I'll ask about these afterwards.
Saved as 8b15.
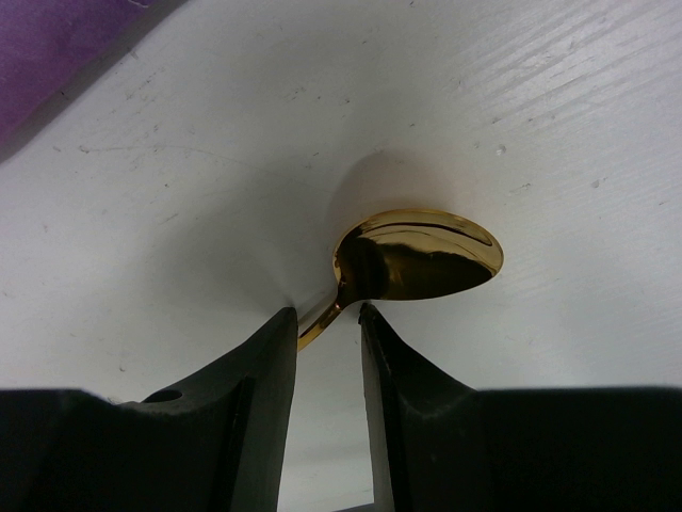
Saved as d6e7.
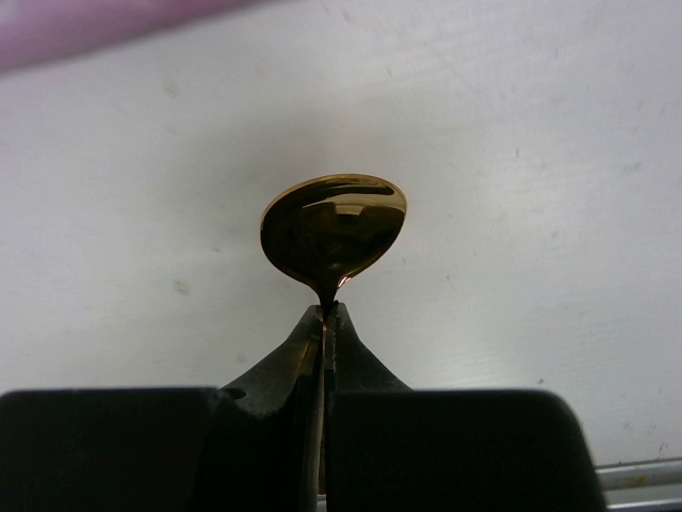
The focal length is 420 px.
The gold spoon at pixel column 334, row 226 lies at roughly 5.4 inches from the camera.
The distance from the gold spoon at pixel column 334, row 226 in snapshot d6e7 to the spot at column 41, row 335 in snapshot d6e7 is 6.5 inches.
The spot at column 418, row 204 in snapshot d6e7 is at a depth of 6.7 inches.
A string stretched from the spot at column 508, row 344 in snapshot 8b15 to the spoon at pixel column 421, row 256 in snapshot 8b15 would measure 2.6 inches.
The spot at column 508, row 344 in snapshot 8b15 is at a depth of 6.4 inches.
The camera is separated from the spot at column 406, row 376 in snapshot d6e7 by 8.4 inches.
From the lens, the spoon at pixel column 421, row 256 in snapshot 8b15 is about 4.9 inches away.
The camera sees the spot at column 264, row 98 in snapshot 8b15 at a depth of 4.1 inches.
